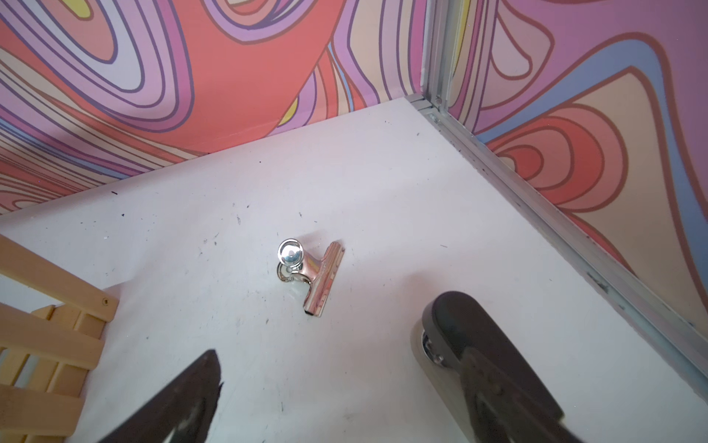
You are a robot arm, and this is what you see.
From the hand's current position, the metal clip is to the left.
Along where the gripper points, the separation between its tips and the metal clip is 11.2 centimeters.
